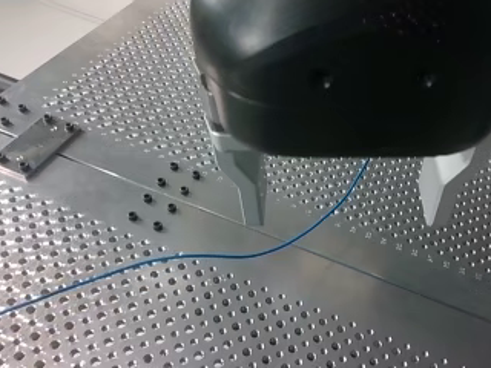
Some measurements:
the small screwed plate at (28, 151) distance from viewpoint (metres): 0.551
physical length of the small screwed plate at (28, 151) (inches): 3.8
